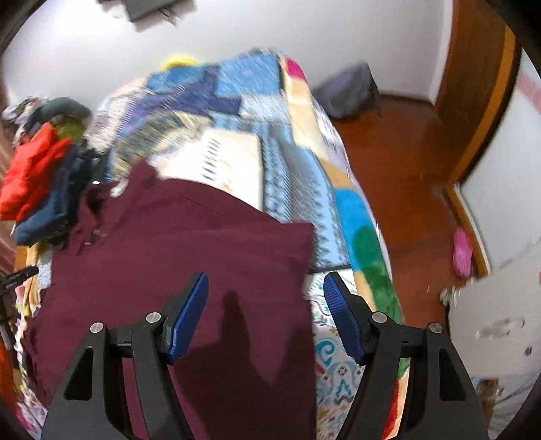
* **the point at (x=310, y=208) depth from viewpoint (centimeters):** 23
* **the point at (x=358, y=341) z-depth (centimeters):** 6
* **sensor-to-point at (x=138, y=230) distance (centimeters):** 21
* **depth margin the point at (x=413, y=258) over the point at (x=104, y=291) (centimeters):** 54
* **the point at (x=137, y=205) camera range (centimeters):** 23
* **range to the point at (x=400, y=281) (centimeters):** 66
